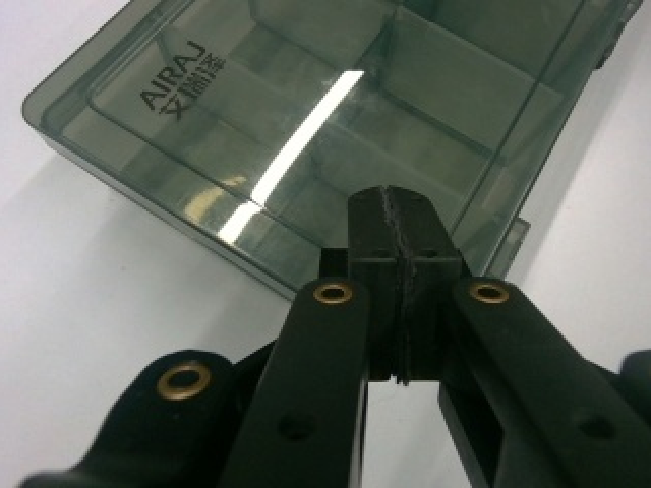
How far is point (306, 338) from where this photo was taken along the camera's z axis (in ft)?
0.221

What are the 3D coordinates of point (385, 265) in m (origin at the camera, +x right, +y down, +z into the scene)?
(0.012, 0.004, 0.085)

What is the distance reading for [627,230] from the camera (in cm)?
17.2

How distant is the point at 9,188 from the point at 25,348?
6.0 centimetres

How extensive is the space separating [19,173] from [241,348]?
0.350 feet

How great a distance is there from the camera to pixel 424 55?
158 mm

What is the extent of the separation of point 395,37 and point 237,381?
137 millimetres

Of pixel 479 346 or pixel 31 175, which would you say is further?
pixel 31 175

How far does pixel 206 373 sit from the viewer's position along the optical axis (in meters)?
0.064

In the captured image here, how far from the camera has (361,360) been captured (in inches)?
2.44

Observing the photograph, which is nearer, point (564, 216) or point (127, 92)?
point (127, 92)

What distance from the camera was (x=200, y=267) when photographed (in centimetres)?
16.2

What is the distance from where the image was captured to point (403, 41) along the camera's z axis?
15.7 cm

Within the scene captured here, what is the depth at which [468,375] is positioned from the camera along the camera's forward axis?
73mm

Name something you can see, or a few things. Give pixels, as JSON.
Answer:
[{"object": "organizer box", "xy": [330, 112]}]

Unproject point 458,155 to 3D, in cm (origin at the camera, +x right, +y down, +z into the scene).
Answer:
(5.4, -3.6, 17.6)

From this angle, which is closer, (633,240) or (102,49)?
(102,49)

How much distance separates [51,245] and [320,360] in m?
0.140
